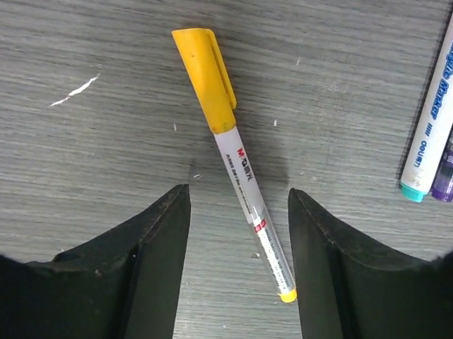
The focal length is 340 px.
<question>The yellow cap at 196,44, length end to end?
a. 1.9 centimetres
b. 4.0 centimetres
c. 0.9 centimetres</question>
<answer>b.</answer>
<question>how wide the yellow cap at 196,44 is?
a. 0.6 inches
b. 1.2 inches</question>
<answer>a.</answer>
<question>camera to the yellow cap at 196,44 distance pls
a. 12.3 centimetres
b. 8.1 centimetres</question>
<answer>a.</answer>
